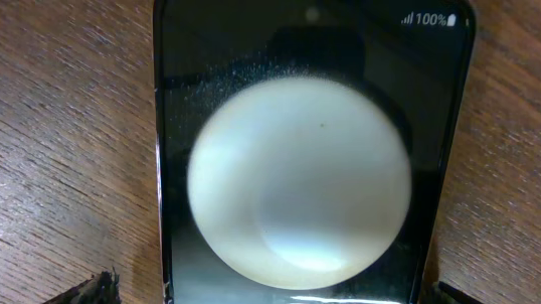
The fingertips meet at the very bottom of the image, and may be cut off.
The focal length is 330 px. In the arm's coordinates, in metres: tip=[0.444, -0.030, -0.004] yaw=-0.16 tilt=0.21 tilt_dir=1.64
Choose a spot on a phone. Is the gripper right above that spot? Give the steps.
Phone: pixel (389, 46)
Spot straight below the gripper: (274, 289)
Error right in the image ~ 0.027 m
Error up in the image ~ 0.069 m
Image right, in the arm's axes = (cos(yaw), sin(yaw)) = (cos(-0.16), sin(-0.16)) = (0.987, -0.159)
Image up, in the arm's axes = (-sin(yaw), cos(yaw)) = (0.159, 0.987)
Move = error right * image right + error up * image up = 0.027 * (0.987, -0.159) + 0.069 * (0.159, 0.987) = (0.038, 0.064) m
Target = tip + move = (0.444, -0.030) + (0.038, 0.064) = (0.482, 0.034) m
Distance to move = sqrt(0.038**2 + 0.064**2) = 0.074 m
Lined up (within 0.02 m)? 0.074 >= 0.02, so no
